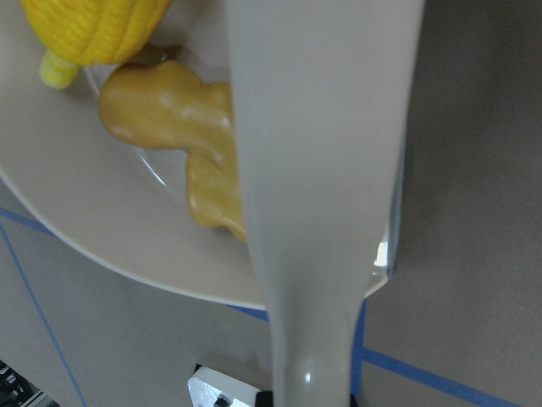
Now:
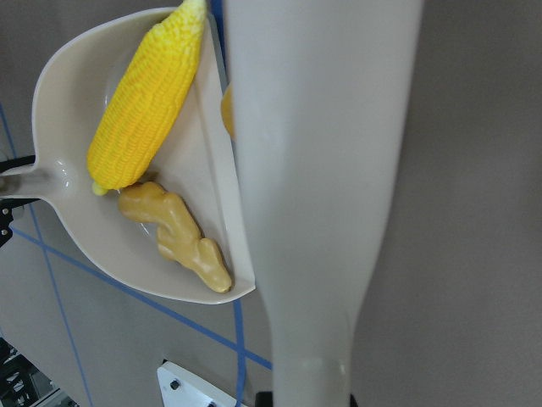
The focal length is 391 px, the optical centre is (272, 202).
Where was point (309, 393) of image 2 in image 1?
out of view
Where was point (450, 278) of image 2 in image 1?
out of view
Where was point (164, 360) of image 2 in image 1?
[197, 366]
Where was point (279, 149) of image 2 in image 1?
out of view
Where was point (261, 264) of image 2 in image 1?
moved
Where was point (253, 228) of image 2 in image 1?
moved
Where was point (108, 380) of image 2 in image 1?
[110, 388]
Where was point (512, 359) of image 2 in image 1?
out of view
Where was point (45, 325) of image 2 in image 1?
[16, 320]
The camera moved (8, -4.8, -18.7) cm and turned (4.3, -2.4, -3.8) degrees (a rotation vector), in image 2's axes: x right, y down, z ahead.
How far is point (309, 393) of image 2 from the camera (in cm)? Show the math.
Match in image 1: out of view, so can't triangulate
Estimated depth ~ 12.9 cm
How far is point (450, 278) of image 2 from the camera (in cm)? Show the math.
Match in image 1: out of view, so can't triangulate
Estimated depth ~ 24.0 cm
